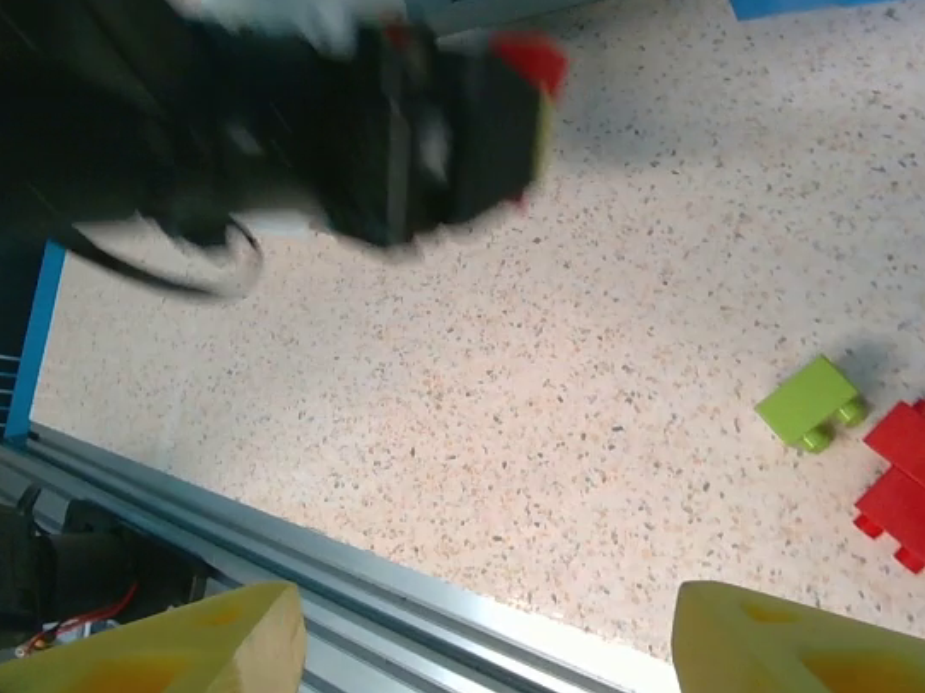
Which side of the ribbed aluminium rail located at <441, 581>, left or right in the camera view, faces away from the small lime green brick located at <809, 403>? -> Left
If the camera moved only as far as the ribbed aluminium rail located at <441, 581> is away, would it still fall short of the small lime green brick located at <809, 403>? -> No
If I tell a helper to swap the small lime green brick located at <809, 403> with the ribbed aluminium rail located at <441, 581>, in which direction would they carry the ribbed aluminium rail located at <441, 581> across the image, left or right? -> Right
